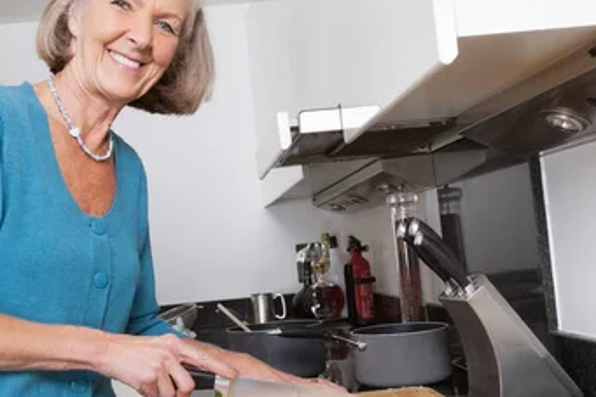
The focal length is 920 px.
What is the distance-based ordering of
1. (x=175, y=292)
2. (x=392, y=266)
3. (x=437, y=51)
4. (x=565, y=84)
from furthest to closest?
(x=175, y=292), (x=392, y=266), (x=565, y=84), (x=437, y=51)

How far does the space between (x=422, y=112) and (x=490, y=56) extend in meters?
0.33

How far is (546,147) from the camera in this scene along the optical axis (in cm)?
146

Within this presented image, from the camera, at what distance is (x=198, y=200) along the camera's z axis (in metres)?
3.32

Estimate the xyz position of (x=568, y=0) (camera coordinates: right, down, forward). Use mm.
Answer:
(246, -180, 877)

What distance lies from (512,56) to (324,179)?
4.13 ft

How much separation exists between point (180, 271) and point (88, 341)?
7.32 ft

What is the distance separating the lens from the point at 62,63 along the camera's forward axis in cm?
138

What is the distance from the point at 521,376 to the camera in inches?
52.9

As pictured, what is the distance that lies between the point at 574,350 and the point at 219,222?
2.01 metres

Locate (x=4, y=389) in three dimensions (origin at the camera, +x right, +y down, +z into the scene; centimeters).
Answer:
(-37, 24, 113)

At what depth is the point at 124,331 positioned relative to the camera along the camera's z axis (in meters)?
1.44

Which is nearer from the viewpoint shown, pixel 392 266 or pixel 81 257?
pixel 81 257

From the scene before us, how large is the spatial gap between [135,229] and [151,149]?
77.4 inches

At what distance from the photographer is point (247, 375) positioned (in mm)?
1223

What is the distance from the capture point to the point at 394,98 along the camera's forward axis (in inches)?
40.6

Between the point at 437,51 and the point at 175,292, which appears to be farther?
the point at 175,292

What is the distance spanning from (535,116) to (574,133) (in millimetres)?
82

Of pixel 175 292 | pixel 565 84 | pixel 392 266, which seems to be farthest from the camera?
pixel 175 292

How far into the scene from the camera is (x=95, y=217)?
4.06 ft

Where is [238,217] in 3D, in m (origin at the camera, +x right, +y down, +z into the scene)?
(-0.21, 0.07, 3.33)

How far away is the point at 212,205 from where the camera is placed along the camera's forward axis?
3.32m

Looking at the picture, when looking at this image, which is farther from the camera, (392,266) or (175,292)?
(175,292)
